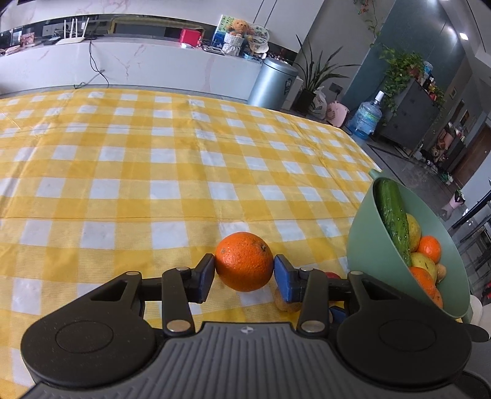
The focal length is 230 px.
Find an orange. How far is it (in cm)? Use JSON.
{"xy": [244, 262], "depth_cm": 13.6}
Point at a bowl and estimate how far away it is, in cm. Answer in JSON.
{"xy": [365, 245], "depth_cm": 19.2}
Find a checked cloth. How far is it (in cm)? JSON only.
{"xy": [153, 171], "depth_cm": 23.3}
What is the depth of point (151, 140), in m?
0.27
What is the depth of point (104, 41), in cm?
96.2
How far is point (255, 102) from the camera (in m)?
1.51
